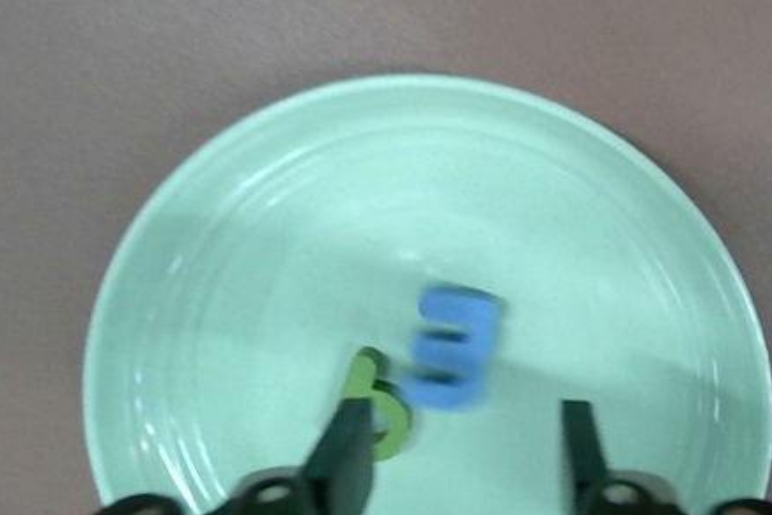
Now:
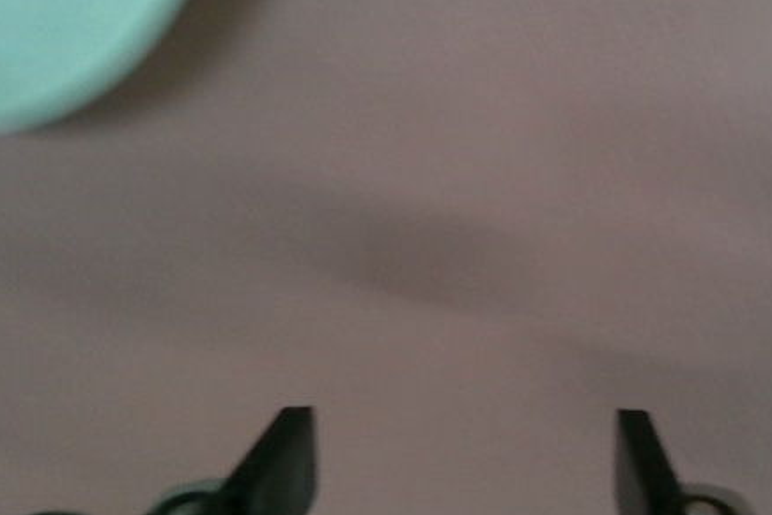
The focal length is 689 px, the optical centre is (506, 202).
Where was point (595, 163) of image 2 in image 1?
out of view
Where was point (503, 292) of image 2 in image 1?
out of view
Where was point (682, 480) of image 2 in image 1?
on the gripper
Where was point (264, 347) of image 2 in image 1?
out of view
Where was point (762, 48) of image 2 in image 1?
out of view
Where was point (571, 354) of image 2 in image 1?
out of view
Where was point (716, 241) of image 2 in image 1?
out of view
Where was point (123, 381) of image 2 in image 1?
out of view
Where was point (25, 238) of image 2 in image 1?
out of view
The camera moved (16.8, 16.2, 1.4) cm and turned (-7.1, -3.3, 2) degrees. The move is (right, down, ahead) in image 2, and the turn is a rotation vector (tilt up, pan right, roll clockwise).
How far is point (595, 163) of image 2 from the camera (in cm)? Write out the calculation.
In image 1: out of view, so can't triangulate
Estimated depth ≈ 22.9 cm
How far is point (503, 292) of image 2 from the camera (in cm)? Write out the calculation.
In image 1: out of view, so can't triangulate
Estimated depth ≈ 24.4 cm
